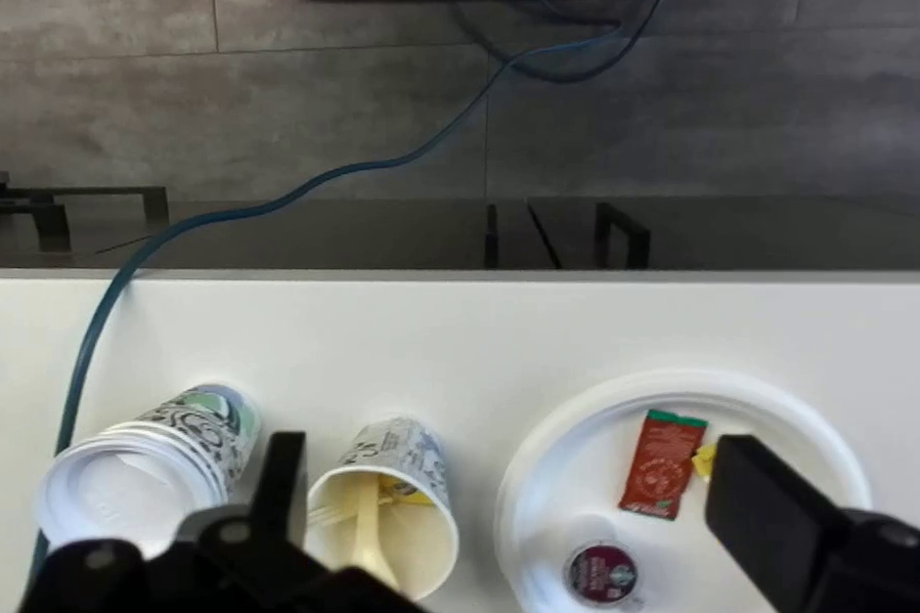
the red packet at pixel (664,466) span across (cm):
3.5
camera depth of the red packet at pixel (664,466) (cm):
47.2
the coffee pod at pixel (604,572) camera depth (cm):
45.5
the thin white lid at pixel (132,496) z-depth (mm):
401
